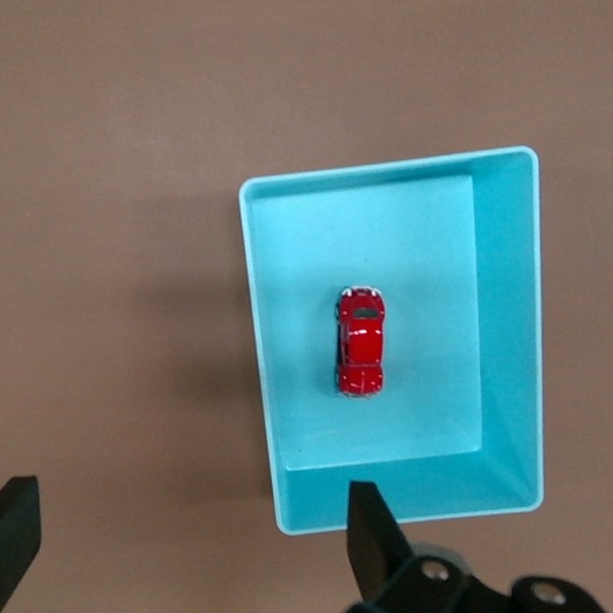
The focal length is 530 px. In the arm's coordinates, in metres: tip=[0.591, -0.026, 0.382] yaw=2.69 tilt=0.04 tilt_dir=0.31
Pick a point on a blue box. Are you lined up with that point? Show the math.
Blue box: at (511, 314)
Spot straight below the gripper: (229, 306)
Error right in the picture ≈ 0.261 m
Error up in the picture ≈ -0.001 m
Picture right, in the arm's axes = (cos(yaw), sin(yaw)) = (cos(2.69), sin(2.69)) = (-0.900, 0.436)
Picture up, in the arm's axes = (-sin(yaw), cos(yaw)) = (-0.436, -0.900)
Move = error right × picture right + error up × picture up = 0.261 × (-0.900, 0.436) + (-0.001) × (-0.436, -0.900) = (-0.234, 0.115) m
Goal = tip + move = (0.591, -0.026) + (-0.234, 0.115) = (0.357, 0.089) m
Distance to move = √((-0.234)² + 0.115²) = 0.261 m
Lined up (within 0.02 m)? 0.261 ≥ 0.02, so no
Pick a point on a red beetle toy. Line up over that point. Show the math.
Red beetle toy: at (362, 341)
Spot straight below the gripper: (229, 306)
Error right in the picture ≈ 0.130 m
Error up in the picture ≈ -0.032 m
Picture right, in the arm's axes = (cos(yaw), sin(yaw)) = (cos(2.69), sin(2.69)) = (-0.900, 0.436)
Picture up, in the arm's axes = (-sin(yaw), cos(yaw)) = (-0.436, -0.900)
Move = error right × picture right + error up × picture up = 0.130 × (-0.900, 0.436) + (-0.032) × (-0.436, -0.900) = (-0.103, 0.085) m
Goal = tip + move = (0.591, -0.026) + (-0.103, 0.085) = (0.488, 0.059) m
Distance to move = √((-0.103)² + 0.085²) = 0.134 m
Lined up already (within 0.02 m)? 0.134 ≥ 0.02, so no
